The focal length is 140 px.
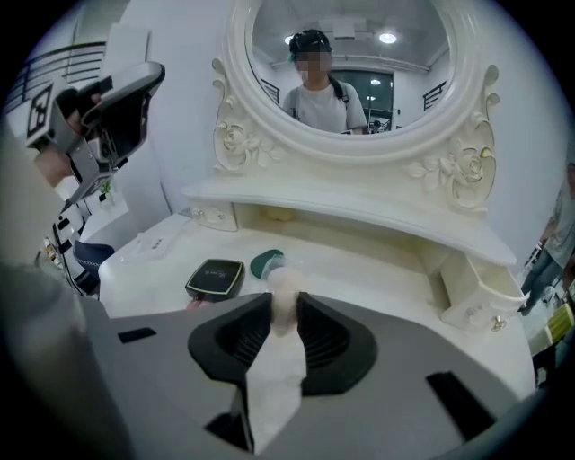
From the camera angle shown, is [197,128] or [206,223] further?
[197,128]

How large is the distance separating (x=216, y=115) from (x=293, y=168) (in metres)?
0.260

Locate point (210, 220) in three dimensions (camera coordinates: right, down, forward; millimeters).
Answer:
(-180, -16, 288)

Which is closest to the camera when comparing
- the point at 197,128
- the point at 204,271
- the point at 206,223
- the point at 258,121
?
the point at 204,271

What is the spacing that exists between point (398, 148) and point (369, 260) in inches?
7.81

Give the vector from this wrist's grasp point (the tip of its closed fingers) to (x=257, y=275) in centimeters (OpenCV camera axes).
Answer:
(-3.8, 1.5, 7.9)

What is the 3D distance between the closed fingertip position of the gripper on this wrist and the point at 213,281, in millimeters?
102

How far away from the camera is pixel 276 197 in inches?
8.23

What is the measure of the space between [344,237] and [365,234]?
0.048 meters

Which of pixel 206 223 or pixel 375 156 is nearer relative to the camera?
pixel 375 156

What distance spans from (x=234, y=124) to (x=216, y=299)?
1.184 ft

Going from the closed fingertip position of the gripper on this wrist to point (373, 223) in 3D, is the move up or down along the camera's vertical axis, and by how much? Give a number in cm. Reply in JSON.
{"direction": "up", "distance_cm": 5.9}

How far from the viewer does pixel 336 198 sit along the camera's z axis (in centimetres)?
20.5

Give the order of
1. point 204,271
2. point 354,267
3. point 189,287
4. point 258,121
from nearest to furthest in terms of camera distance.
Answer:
point 189,287 → point 204,271 → point 354,267 → point 258,121

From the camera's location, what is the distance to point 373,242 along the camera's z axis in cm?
24.1

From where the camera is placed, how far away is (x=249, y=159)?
1.015 feet

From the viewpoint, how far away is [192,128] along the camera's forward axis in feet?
1.166

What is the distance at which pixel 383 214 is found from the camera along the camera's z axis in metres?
0.159

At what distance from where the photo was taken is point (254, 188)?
9.98 inches

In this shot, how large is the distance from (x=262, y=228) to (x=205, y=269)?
0.489 ft

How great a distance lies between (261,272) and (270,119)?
0.938ft

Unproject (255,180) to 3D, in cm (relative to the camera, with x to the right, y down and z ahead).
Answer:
(-8.0, -11.5, 31.4)

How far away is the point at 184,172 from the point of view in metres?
0.496

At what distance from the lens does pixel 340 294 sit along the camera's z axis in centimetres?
16.1

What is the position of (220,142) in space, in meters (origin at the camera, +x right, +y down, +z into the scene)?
(-0.179, -0.225, 0.301)

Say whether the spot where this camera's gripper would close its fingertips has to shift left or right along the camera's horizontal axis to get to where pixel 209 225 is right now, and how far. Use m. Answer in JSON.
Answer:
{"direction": "left", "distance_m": 0.180}
